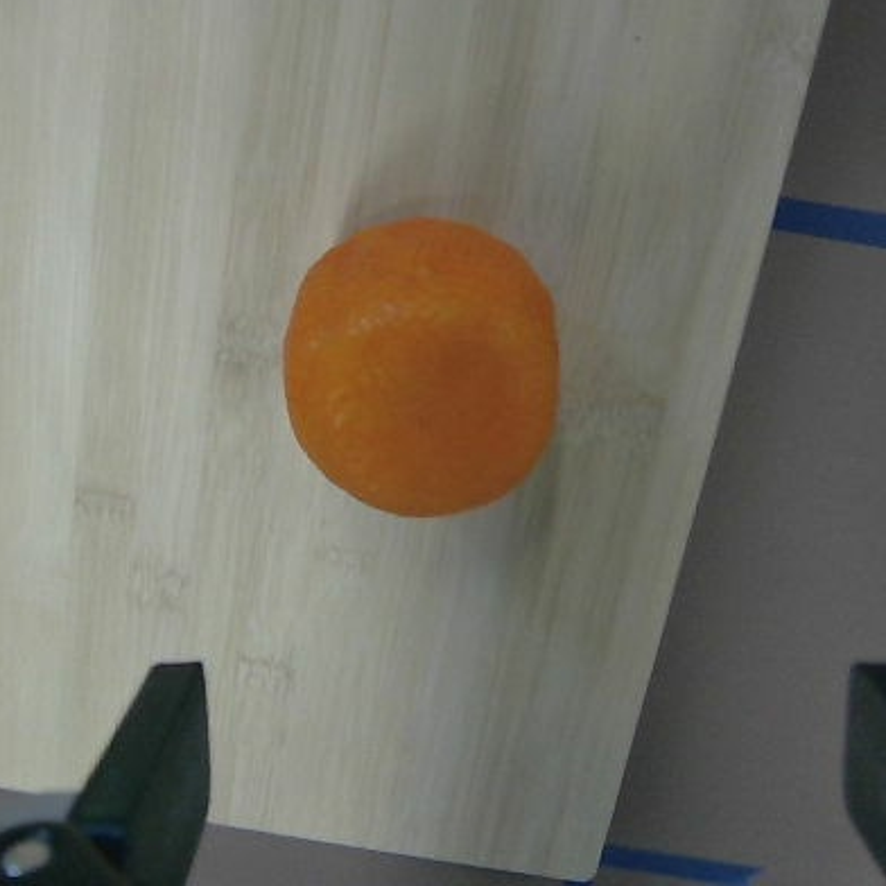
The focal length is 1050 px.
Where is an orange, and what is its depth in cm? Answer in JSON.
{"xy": [423, 365], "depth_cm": 23.8}
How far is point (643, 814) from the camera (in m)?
0.37
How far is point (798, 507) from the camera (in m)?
0.33
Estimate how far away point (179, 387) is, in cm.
31.6
